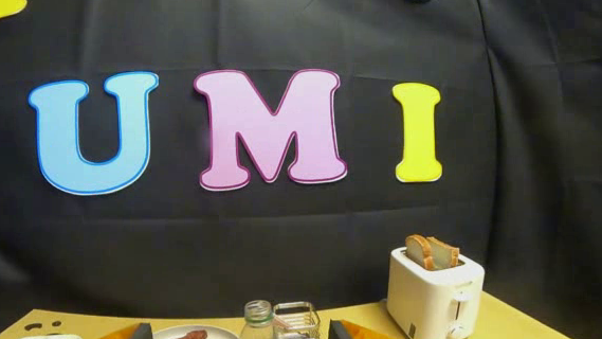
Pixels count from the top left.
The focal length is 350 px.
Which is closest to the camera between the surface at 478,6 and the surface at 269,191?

Closer: the surface at 269,191

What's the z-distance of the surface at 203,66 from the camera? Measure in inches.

Depth: 29.3 inches.

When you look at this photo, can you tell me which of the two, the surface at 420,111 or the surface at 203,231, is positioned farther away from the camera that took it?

The surface at 420,111, I'd say.

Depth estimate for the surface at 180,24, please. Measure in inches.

Roughly 28.8 inches.

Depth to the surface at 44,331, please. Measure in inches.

I'd estimate 20.7 inches.

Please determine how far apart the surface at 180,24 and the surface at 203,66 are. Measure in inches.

That's roughly 5.6 inches.

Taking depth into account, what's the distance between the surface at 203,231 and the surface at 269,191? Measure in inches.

Around 7.0 inches.

